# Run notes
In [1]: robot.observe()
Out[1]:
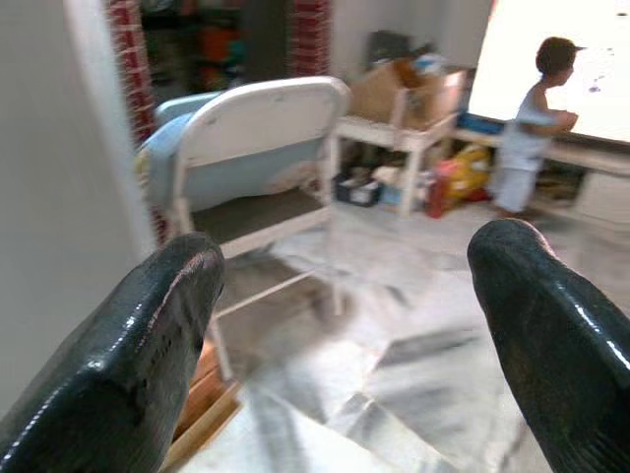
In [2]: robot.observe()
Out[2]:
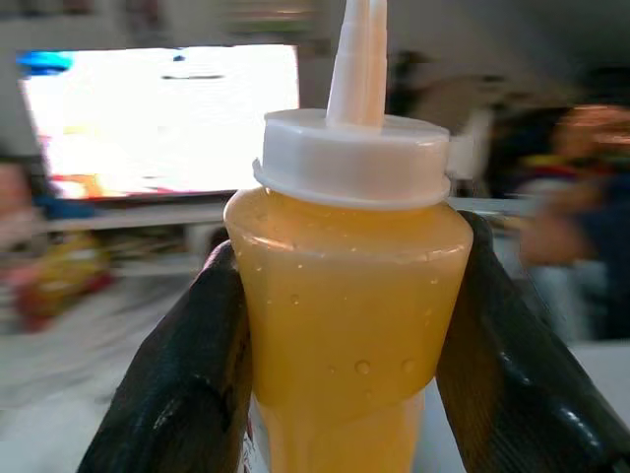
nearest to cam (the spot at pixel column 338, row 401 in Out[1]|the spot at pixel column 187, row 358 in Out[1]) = The spot at pixel column 187, row 358 in Out[1].
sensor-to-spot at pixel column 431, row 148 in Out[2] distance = 0.061 m.
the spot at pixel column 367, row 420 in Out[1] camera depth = 0.958 m.
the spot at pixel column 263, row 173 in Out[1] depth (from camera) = 1.001 m.
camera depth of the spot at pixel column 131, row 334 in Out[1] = 0.061 m.
